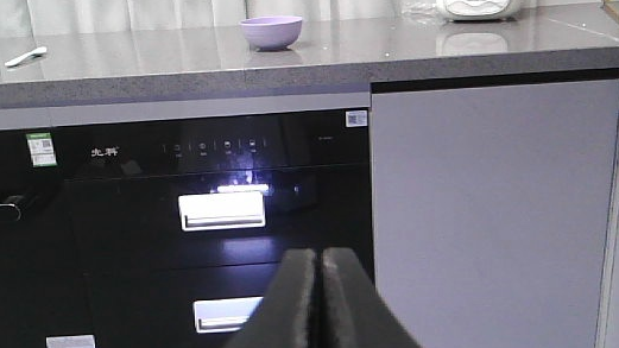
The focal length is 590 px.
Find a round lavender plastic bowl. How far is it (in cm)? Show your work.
Pixel: (271, 32)
Opposite edges: (244, 35), (299, 31)
Apparent span = √((299 - 244)² + (35 - 31)²) = 55 px
True span ≈ 11.0 cm
Distance from the camera = focal length × true span / apparent span = 590 × 11.0 / 55 = 118.0 cm
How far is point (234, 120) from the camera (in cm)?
109.5
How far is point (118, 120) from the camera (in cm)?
108.8
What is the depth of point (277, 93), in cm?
107.2
